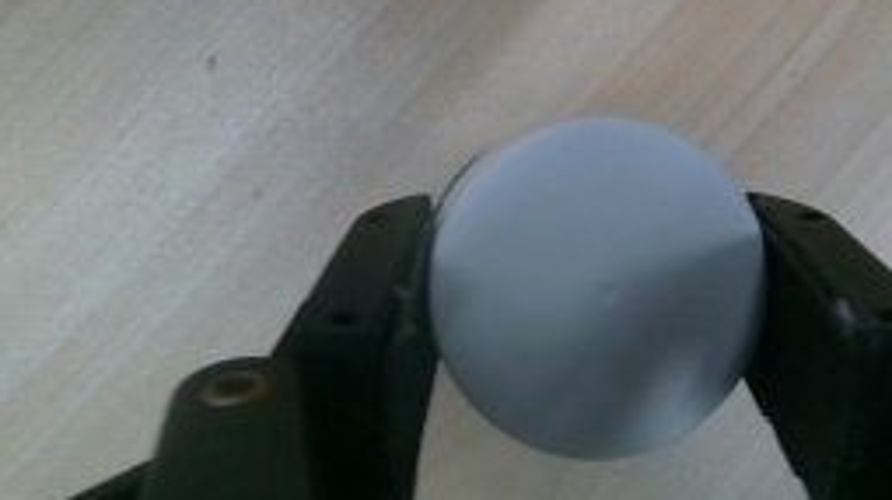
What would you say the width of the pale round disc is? approximately 1.5 in
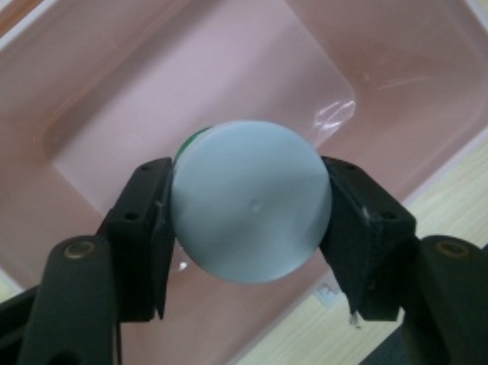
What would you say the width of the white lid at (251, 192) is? approximately 1.5 in
